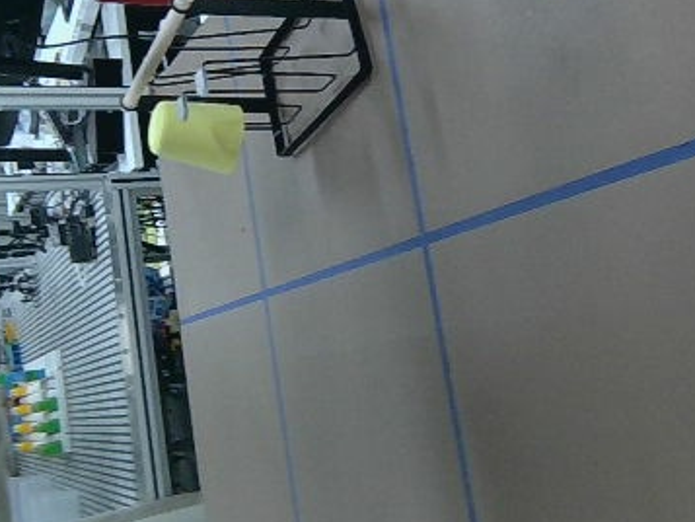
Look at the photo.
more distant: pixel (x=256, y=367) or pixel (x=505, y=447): pixel (x=256, y=367)
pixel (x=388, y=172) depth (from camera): 33.1 in
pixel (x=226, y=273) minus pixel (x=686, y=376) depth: 29.3 in
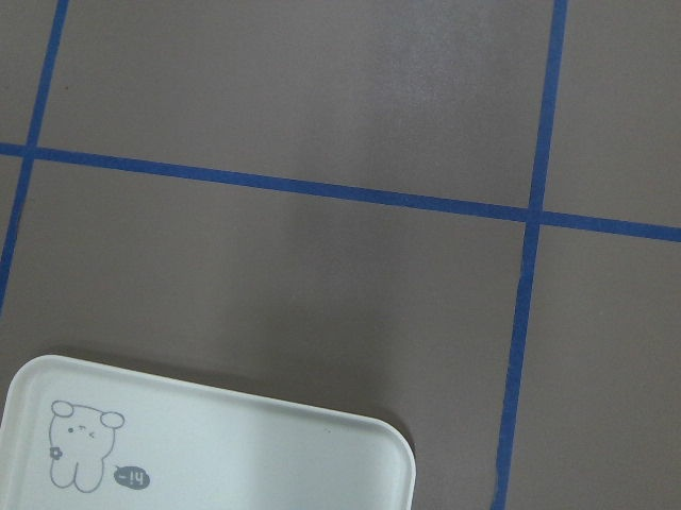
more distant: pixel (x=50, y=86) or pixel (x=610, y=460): pixel (x=50, y=86)
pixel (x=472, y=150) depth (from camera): 14.6 in
